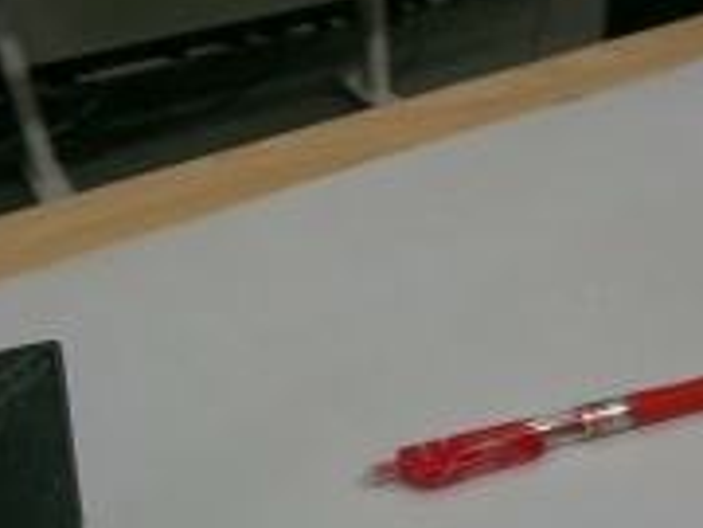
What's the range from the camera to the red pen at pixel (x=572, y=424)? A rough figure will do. around 29 centimetres
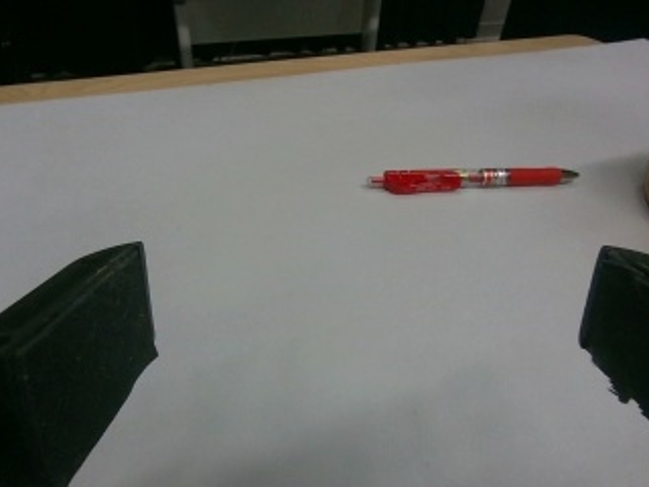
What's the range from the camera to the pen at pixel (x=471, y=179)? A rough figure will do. around 29 centimetres
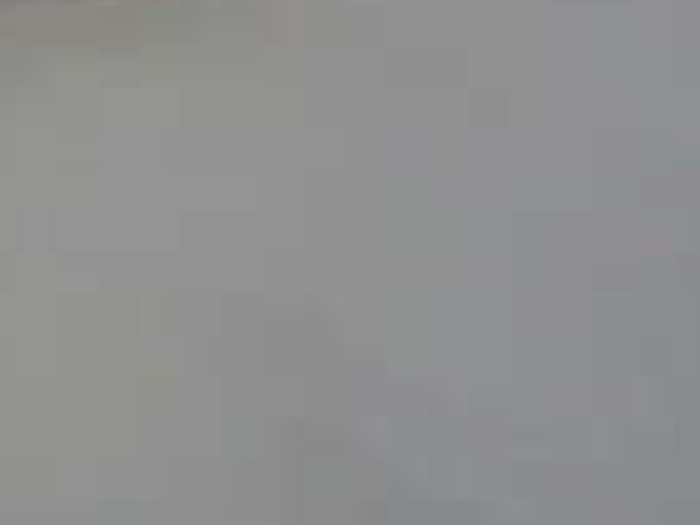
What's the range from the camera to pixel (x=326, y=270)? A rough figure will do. around 25 centimetres
